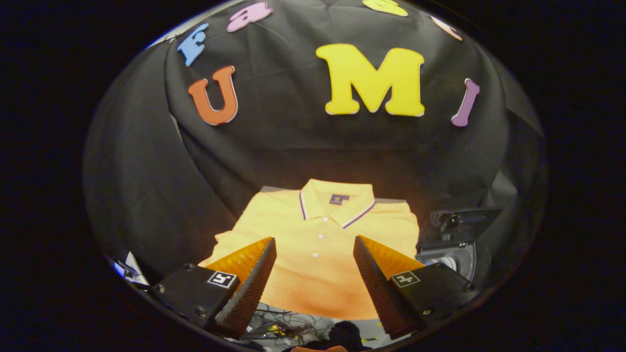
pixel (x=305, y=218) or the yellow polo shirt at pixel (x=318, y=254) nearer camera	the yellow polo shirt at pixel (x=318, y=254)
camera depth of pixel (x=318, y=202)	31.4 cm
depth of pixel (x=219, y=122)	58.3 cm
